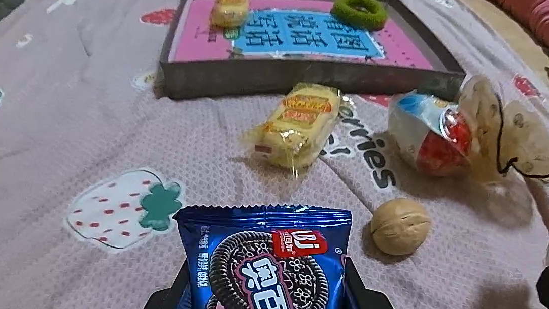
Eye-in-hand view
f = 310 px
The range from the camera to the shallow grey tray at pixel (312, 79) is 261 mm.
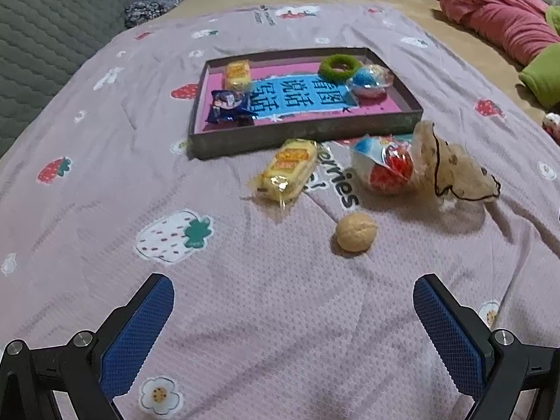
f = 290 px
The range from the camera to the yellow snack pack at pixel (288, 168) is 281 mm.
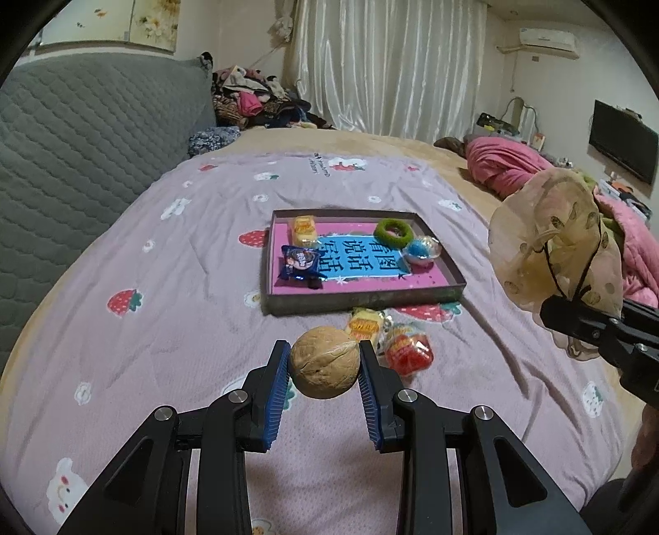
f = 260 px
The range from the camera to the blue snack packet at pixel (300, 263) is 371 mm.
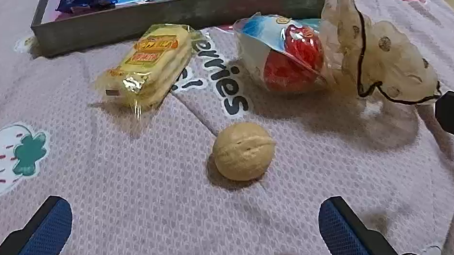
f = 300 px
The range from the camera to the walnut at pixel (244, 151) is 155 mm.
